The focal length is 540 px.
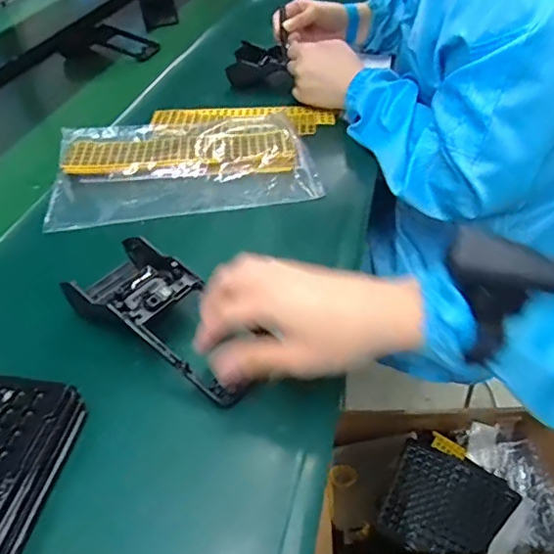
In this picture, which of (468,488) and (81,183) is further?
(468,488)

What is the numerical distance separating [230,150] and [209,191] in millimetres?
67

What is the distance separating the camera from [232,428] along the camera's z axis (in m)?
0.375

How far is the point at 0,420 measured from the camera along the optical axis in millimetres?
353

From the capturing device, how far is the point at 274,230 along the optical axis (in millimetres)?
568

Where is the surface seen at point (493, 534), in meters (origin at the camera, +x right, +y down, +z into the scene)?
(0.329, 0.391, 0.825)

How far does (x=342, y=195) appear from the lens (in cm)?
59.1

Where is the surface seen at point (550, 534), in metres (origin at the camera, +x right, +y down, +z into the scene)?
(0.405, 0.382, 0.806)

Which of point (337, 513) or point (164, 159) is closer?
point (164, 159)

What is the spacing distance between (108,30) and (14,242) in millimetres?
624

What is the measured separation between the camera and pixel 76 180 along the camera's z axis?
2.026 ft

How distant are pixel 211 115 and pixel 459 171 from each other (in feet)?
1.136

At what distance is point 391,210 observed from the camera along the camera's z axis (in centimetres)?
78.7

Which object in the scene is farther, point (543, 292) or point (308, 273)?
point (308, 273)

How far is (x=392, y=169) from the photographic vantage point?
0.633 meters

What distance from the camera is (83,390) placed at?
0.414 metres

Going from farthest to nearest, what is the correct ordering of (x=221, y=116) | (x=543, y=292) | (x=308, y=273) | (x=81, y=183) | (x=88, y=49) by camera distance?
1. (x=88, y=49)
2. (x=221, y=116)
3. (x=81, y=183)
4. (x=308, y=273)
5. (x=543, y=292)

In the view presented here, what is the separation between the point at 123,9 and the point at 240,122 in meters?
0.644

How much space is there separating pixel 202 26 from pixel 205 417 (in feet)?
3.602

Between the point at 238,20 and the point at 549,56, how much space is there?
83.5 cm

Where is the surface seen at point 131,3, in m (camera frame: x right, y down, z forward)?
(-0.311, -0.586, 1.165)

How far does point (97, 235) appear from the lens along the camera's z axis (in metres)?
0.556

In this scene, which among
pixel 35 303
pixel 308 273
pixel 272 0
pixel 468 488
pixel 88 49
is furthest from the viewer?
pixel 272 0
